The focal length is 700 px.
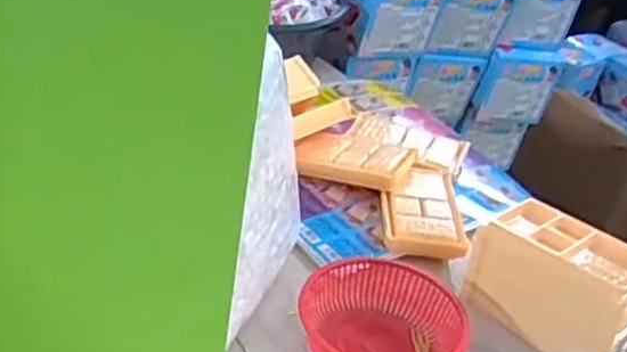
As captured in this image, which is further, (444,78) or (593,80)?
(593,80)

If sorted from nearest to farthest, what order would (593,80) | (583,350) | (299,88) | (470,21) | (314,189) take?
(583,350), (314,189), (299,88), (470,21), (593,80)

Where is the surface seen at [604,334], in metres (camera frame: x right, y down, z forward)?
(0.236, 0.129, 0.566)

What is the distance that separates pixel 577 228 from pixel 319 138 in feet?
1.080

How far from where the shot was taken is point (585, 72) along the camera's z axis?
2315 mm

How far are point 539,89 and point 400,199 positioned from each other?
75.9 cm

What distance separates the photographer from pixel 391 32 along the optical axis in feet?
3.718

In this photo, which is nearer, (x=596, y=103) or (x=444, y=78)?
(x=444, y=78)

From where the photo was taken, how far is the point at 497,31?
1302mm

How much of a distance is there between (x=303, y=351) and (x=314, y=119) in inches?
13.47

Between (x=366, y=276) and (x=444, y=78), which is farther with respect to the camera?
(x=444, y=78)

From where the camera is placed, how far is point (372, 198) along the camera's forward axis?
774 mm

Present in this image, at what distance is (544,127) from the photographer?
2632 millimetres

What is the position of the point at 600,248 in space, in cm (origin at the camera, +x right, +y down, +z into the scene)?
(25.7, 6.5, 62.7)

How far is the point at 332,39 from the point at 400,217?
1.655 ft

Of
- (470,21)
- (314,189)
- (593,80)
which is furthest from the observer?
(593,80)

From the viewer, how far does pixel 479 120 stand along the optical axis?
140.9 centimetres

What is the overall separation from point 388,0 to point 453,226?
19.37 inches

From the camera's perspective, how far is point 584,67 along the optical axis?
2318mm

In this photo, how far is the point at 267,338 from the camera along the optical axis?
582 millimetres

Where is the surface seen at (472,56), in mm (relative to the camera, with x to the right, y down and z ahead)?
(294, -221, 1307)

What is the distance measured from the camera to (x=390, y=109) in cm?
99.3

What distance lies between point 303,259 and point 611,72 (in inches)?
81.96
